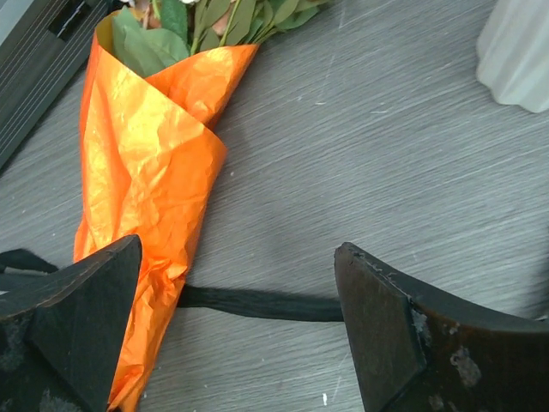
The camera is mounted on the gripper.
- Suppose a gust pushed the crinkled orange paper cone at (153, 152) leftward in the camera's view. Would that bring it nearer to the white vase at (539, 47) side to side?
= no
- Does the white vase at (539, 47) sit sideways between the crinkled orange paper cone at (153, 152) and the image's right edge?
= yes
